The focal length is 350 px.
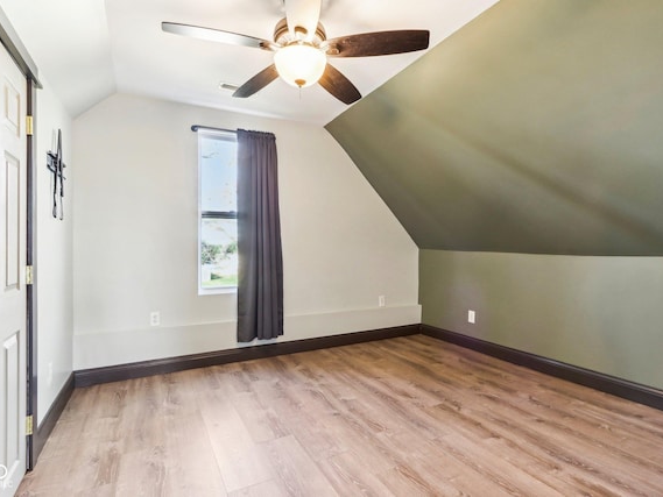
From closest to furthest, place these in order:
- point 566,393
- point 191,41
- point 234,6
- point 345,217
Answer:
point 234,6 < point 191,41 < point 566,393 < point 345,217

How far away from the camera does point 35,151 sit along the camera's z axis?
1841 millimetres

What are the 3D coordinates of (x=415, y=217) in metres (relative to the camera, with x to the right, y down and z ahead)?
(0.98, -0.37, 4.14)

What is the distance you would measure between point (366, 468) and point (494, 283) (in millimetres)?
2544

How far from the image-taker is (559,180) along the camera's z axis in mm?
2538

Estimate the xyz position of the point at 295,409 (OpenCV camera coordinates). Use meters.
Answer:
(-0.26, 1.16, 2.55)

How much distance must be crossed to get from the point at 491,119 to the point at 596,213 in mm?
1045

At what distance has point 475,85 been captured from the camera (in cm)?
234

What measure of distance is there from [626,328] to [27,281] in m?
3.96

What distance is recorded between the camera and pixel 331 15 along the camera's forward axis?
1989 mm

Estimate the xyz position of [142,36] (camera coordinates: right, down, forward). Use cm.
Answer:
(-118, -133, 222)

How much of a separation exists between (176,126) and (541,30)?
2.88 m

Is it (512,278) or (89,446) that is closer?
(89,446)

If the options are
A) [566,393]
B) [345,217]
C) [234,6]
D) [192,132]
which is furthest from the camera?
[345,217]

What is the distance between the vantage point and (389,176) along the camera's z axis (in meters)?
3.87

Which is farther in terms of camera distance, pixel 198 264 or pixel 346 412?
pixel 198 264

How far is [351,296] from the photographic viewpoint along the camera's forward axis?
13.7 feet

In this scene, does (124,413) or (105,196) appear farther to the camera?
(105,196)

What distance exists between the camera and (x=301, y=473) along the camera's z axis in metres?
1.84

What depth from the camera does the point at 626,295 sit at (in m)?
2.76

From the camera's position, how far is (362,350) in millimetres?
3903

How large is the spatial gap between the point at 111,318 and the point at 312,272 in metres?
1.93

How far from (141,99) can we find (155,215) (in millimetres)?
1025
